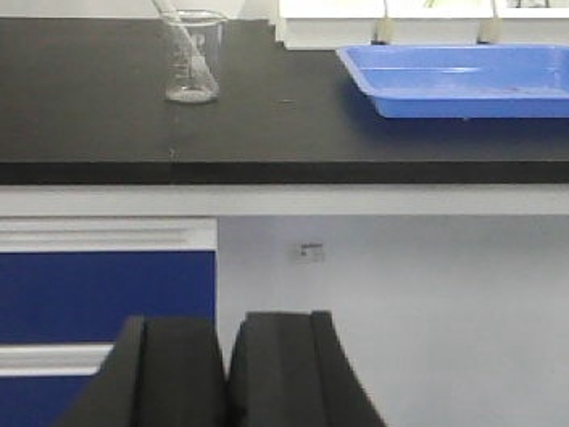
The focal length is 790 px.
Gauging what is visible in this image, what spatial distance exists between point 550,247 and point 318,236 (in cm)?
35.1

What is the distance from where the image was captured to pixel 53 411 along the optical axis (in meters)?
0.850

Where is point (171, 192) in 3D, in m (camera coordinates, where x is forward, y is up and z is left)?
(0.763, 0.020, 0.109)

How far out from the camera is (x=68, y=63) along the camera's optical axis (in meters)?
1.070

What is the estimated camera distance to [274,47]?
120.0cm

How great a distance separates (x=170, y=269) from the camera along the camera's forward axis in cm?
81.2

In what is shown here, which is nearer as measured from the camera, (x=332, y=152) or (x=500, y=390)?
(x=332, y=152)

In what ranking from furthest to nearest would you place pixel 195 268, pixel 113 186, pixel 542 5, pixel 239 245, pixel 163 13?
pixel 542 5, pixel 239 245, pixel 163 13, pixel 195 268, pixel 113 186

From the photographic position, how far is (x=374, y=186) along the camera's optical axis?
778mm

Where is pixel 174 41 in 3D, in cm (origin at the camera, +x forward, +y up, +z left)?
(90.4, 19.8, 12.6)

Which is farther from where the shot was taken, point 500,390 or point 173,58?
point 500,390

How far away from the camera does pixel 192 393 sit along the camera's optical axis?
0.099 metres

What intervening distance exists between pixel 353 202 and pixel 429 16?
1.615 ft

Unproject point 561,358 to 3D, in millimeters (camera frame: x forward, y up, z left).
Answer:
(1323, -229, -436)

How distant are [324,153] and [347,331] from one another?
550mm

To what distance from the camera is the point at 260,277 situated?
1.217 m

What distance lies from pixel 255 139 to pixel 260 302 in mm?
479

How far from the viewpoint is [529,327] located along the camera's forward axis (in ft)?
4.251

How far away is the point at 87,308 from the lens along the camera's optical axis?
818 mm

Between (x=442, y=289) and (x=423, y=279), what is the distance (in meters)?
0.035

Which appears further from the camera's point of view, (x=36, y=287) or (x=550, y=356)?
(x=550, y=356)

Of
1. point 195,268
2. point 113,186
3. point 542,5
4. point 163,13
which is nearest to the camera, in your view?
point 113,186

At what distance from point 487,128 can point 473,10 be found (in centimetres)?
37.6
